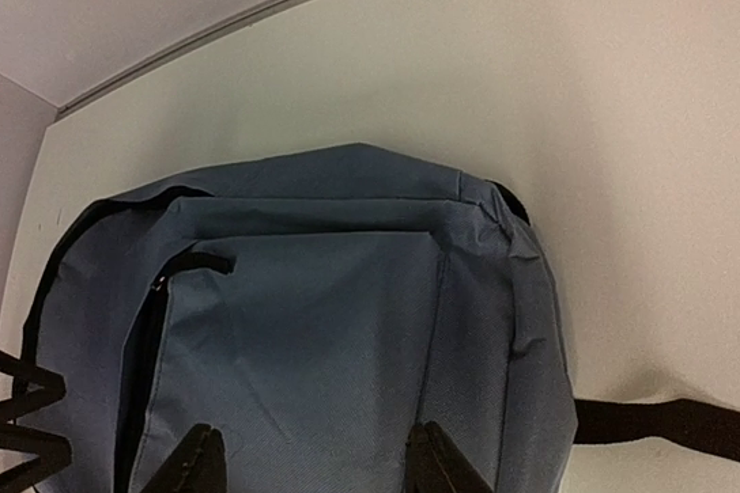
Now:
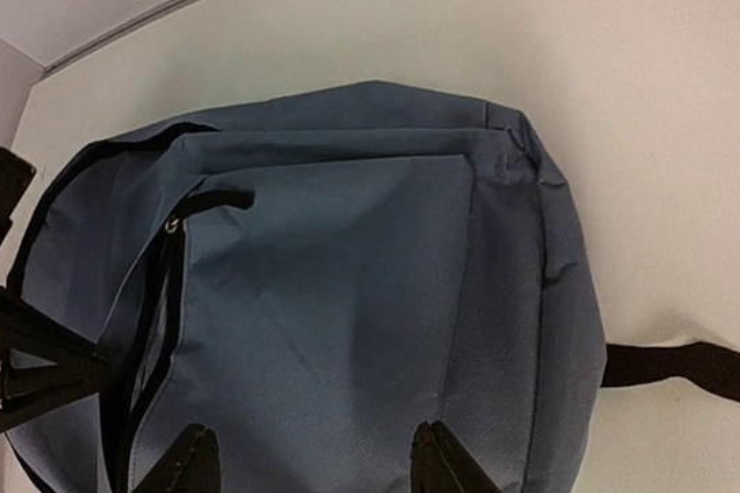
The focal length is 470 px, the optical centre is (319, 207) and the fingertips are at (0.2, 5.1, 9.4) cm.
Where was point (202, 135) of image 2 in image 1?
[195, 199]
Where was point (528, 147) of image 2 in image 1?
[500, 219]
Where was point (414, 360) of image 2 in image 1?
[380, 431]
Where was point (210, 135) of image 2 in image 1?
[202, 199]
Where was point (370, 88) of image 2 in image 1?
[354, 152]
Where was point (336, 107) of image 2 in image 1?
[322, 172]
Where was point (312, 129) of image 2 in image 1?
[297, 195]
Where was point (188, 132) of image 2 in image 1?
[183, 195]
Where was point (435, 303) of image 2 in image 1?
[401, 377]
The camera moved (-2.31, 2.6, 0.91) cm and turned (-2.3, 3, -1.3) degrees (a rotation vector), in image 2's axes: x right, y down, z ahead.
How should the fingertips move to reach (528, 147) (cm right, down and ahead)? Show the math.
Same point in image 1: (500, 219)
Lens distortion: too large to triangulate
Depth by eye ~ 20.4 cm
Right of the camera ~ 9.8 cm
Down from the camera ~ -2.8 cm
From the fingertips = (right, down, depth) - fingertips = (9.8, -2.8, 20.4) - (0.2, 5.1, 9.4) = (9.6, -7.9, 11.0) cm
Would the fingertips close on that exact spot? no
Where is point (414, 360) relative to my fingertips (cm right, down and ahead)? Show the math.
Same point in image 1: (380, 431)
Lens distortion: noticeable, but triangulation still works here
With the camera's turn undone = (380, 431) rotated by (2.3, -3, 1.3) degrees = (349, 408)
Shift in x = 349 - 414 = -65 px
Pixels from centre = 349 - 319 = 30 px
Depth = (focal length * move right - pixels from centre * move ahead) / shift = (470 * (-2.31) - 30 * 0.91) / (-65) = (-1085.7 - 27.3) / (-65) = -1113 / (-65) = 17.1 cm
Right of the camera ~ 3.6 cm
Down from the camera ~ 5.9 cm
From the fingertips = (right, down, depth) - fingertips = (3.6, 5.9, 17.1) - (0.2, 5.1, 9.4) = (3.4, 0.8, 7.7) cm
Would the fingertips close on that exact spot? no
